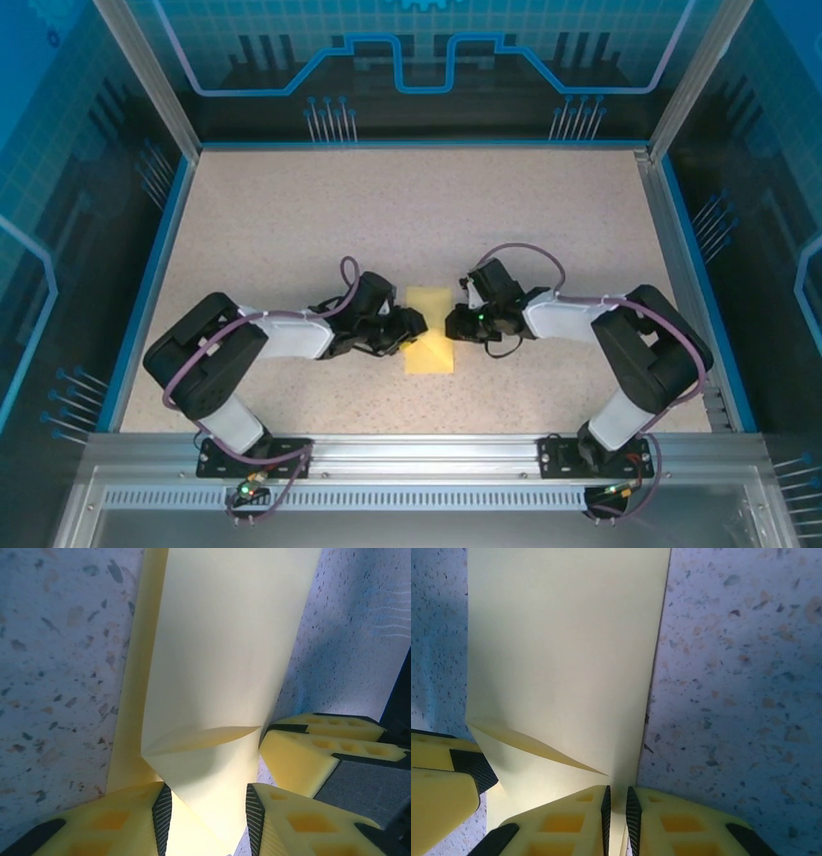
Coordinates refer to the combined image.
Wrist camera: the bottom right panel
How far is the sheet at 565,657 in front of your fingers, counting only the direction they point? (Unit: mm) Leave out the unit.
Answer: 26
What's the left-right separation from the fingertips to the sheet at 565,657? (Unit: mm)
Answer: left by 21
